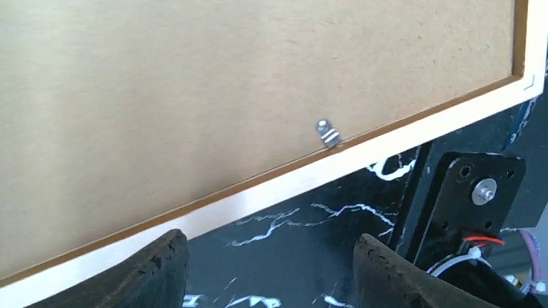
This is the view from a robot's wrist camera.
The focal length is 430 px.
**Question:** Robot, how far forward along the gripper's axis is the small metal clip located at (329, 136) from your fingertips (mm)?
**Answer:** 82 mm

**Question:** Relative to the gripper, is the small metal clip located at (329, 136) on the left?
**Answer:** no

